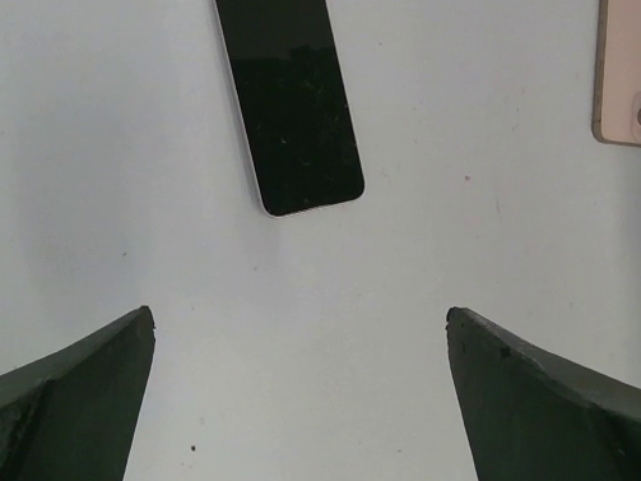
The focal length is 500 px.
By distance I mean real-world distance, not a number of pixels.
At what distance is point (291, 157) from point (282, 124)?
2.3 cm

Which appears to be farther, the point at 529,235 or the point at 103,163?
the point at 529,235

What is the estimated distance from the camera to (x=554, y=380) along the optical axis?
0.090 meters

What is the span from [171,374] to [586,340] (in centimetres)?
34.6

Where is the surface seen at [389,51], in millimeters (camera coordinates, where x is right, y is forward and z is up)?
(50, 372, 138)

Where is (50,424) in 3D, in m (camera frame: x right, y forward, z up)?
(-0.049, 0.086, -0.033)

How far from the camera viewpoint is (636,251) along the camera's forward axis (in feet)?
1.457

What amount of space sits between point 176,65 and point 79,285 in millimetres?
155

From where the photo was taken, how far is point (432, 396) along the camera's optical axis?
1.270 ft

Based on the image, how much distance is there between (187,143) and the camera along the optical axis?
0.330m

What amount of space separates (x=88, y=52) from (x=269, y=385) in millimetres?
249

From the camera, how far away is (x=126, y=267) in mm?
320

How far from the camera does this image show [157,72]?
324 millimetres

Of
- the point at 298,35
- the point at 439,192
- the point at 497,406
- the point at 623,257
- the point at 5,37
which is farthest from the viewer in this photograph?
the point at 623,257

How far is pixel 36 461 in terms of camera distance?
82mm

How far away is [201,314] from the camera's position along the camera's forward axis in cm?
33.4

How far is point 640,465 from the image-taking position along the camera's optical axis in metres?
0.063

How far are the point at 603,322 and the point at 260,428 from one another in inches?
12.13

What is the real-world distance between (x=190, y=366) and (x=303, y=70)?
0.218 meters

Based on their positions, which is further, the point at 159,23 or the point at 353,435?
the point at 353,435

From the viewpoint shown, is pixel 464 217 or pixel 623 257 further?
pixel 623 257

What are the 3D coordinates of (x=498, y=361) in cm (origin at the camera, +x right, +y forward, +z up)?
(3.9, 11.0, -2.7)

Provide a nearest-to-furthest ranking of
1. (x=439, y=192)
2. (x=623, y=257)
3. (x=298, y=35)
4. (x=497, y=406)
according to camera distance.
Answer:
(x=497, y=406) < (x=298, y=35) < (x=439, y=192) < (x=623, y=257)
